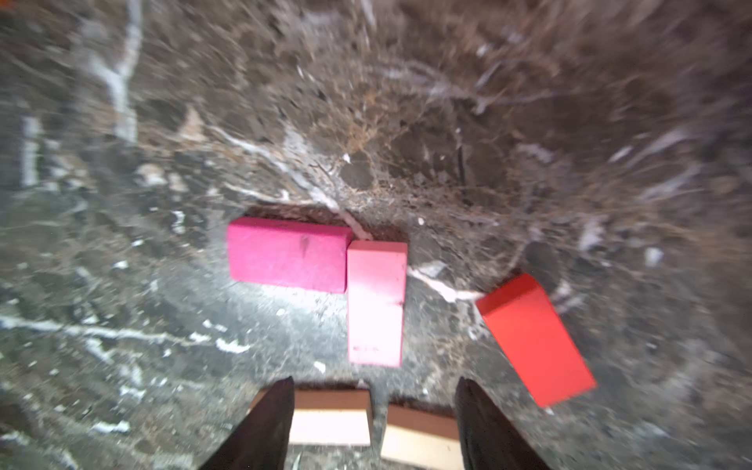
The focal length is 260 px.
* **length (the red block near (535,338)):** 6.4 centimeters
* **physical length of the pink block near (376,302):** 6.3 centimeters
* **depth at the pink block near (376,302):** 13.1 centimeters
* **distance between the loose magenta block near (286,253) and the red block near (535,338):** 12.7 centimeters
* **the pink block near (376,302) width (real):** 2.8 centimeters
